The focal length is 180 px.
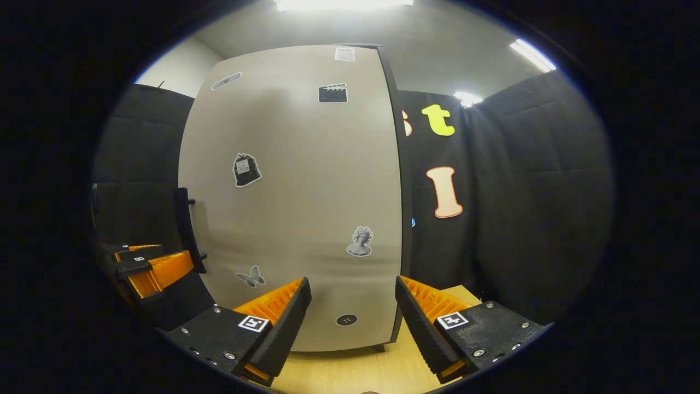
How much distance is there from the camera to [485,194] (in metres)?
0.750

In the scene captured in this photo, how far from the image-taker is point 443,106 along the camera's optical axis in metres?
0.936

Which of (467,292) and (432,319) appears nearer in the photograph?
(432,319)

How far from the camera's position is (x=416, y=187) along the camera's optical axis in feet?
2.668

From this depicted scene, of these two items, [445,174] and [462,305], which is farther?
[445,174]

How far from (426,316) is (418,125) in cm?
108.1

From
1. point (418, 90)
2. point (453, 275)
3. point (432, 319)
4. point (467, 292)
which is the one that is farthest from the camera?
point (418, 90)

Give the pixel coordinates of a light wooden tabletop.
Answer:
[350, 372]

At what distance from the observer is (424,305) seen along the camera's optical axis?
8.8cm

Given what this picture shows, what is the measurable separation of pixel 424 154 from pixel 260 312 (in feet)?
3.173

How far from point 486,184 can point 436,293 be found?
955 millimetres

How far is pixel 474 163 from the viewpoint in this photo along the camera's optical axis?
2.699ft

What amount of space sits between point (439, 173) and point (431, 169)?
0.050 metres

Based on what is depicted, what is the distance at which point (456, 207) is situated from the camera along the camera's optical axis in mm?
780

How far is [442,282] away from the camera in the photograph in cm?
72.7

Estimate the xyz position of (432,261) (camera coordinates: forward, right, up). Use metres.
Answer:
(0.743, 0.396, -0.334)

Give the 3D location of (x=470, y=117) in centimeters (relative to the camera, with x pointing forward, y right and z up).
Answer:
(85.5, 79.8, 63.9)

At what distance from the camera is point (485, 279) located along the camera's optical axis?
2.207 ft
